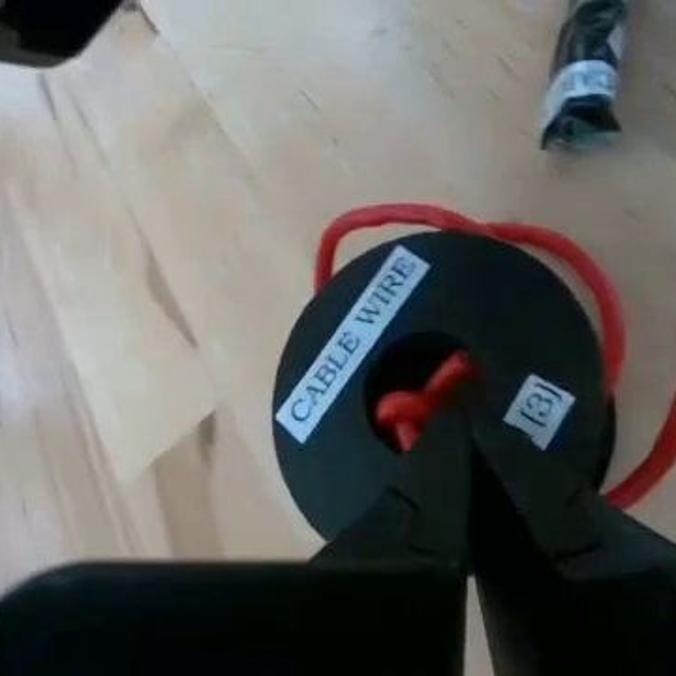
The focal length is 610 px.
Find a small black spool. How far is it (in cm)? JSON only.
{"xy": [489, 307], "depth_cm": 11.5}
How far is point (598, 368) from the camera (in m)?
0.107
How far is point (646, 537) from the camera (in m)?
0.064
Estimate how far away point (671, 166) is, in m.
0.146
